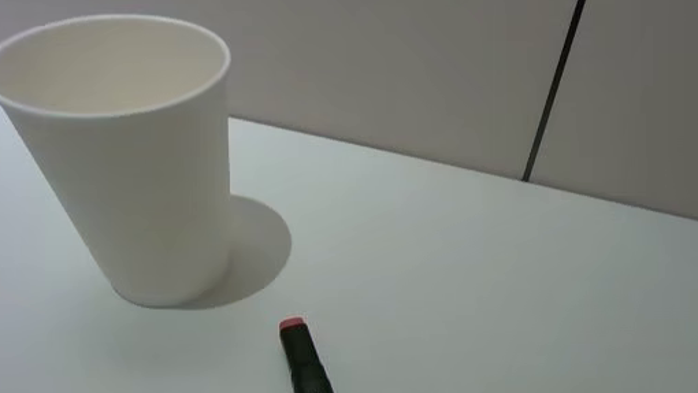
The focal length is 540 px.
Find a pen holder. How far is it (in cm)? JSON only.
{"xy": [129, 171], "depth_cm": 21.6}
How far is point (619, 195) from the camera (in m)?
0.37
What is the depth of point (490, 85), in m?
0.34
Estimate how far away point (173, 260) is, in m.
0.26
